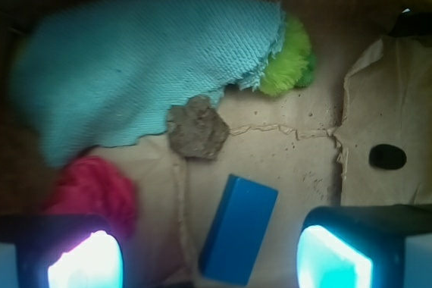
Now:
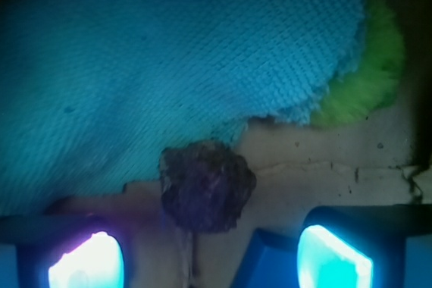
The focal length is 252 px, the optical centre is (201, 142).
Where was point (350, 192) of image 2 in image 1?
[293, 147]
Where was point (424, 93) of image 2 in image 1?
[337, 80]
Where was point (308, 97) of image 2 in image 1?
[257, 64]
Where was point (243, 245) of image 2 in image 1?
[222, 184]
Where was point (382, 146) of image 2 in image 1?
[311, 115]
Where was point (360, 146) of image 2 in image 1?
[297, 115]
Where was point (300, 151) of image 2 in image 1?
[257, 118]
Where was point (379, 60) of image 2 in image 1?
[295, 48]
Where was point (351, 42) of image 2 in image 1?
[276, 34]
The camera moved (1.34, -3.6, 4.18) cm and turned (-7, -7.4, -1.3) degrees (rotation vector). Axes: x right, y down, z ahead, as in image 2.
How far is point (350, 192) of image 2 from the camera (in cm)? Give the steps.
In image 1: (293, 147)
Lens distortion: too large to triangulate
Estimated depth ≈ 10.5 cm
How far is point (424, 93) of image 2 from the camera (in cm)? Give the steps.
In image 1: (337, 80)
Lens distortion: too large to triangulate
Estimated depth ≈ 9.9 cm
